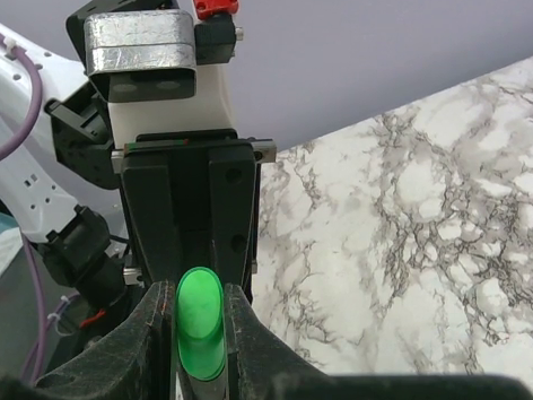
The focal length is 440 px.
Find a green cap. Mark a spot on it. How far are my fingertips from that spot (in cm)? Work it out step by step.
Where the fingertips would meet: at (200, 293), depth ≈ 14.9 cm
Green cap: at (198, 302), depth ≈ 13.4 cm
Forward = object depth - fingertip depth = 13.4 - 14.9 = -1.5 cm
Right of the fingertips ≈ 0.0 cm
Down from the fingertips ≈ 0.1 cm
Total distance = sqrt(forward^2 + right^2 + down^2) = sqrt((-1.5)^2 + 0.0^2 + 0.1^2) = 1.5 cm
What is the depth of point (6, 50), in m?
0.34
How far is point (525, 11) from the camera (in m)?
0.62
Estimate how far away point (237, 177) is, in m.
0.21
